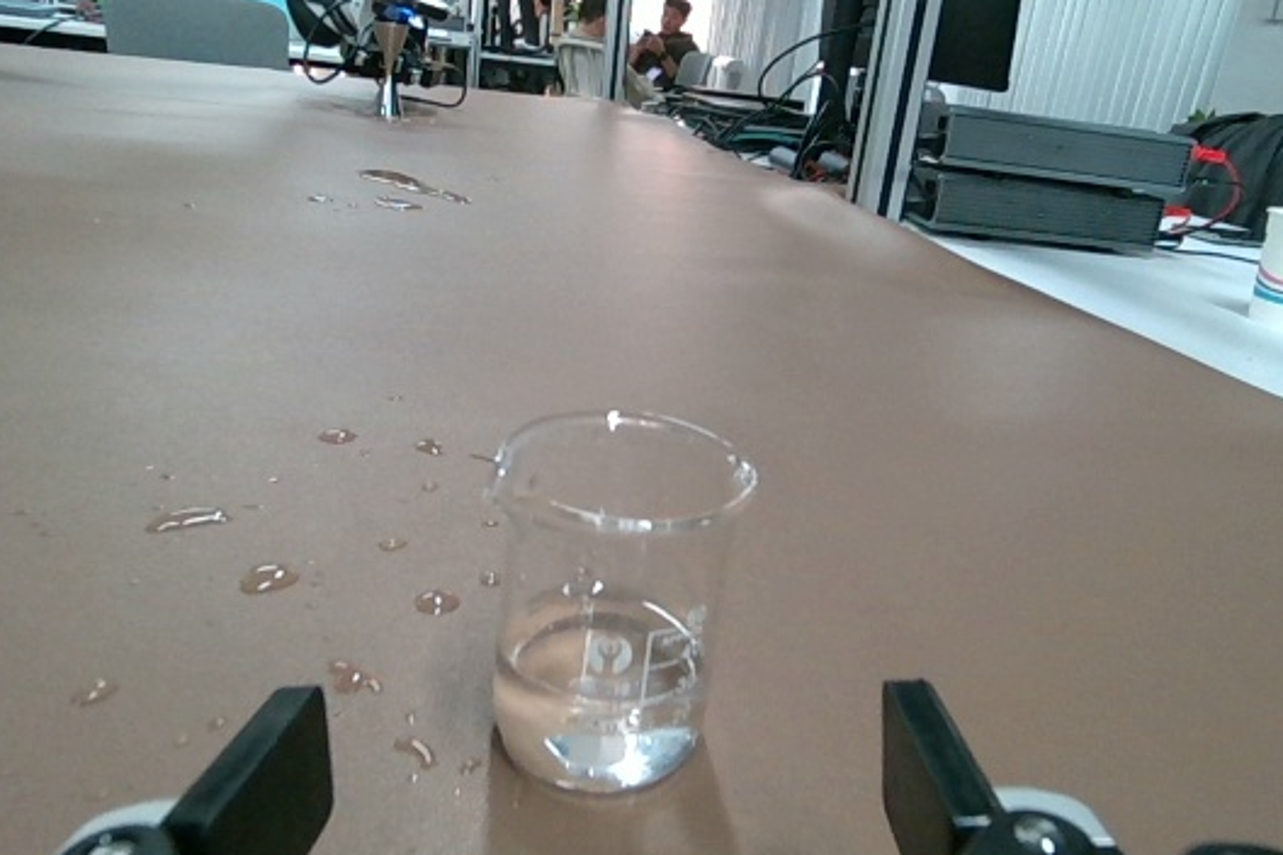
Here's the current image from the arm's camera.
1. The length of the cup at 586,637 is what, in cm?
7.6
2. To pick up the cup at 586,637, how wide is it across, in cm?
4.3
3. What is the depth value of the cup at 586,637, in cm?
17.6
